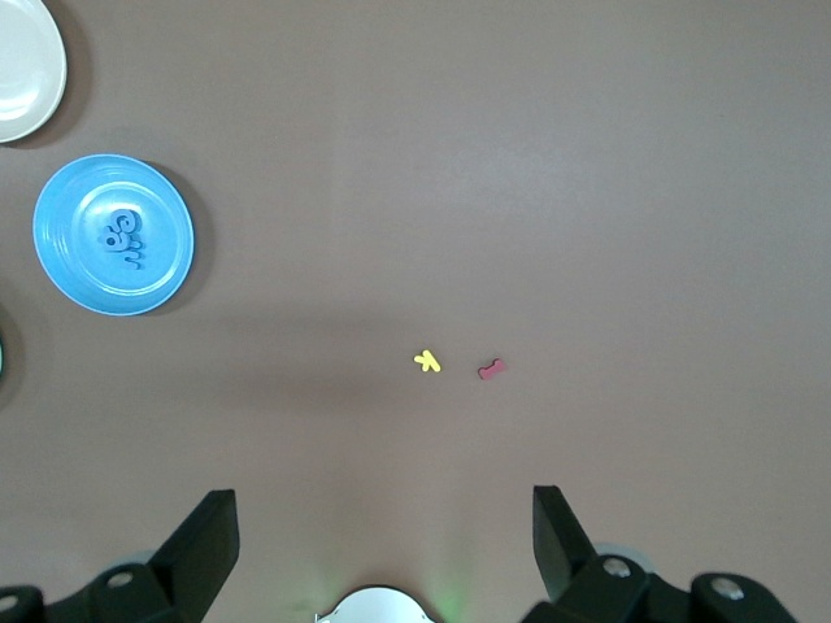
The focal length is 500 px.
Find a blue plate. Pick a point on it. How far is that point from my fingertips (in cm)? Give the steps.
Where the fingertips would meet: pixel (385, 496), depth ≈ 16.4 cm
Blue plate: pixel (113, 227), depth ≈ 62.8 cm
Forward = object depth − fingertip depth = 62.8 − 16.4 = 46.4 cm
Right of the fingertips ≈ -37.3 cm
Down from the fingertips ≈ -16.8 cm
Total distance = √(forward² + right² + down²) = √(46.4² + (-37.3)² + (-16.8)²) = 61.9 cm
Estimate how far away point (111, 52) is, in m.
0.60
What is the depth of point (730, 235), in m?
0.64
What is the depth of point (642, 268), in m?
0.65
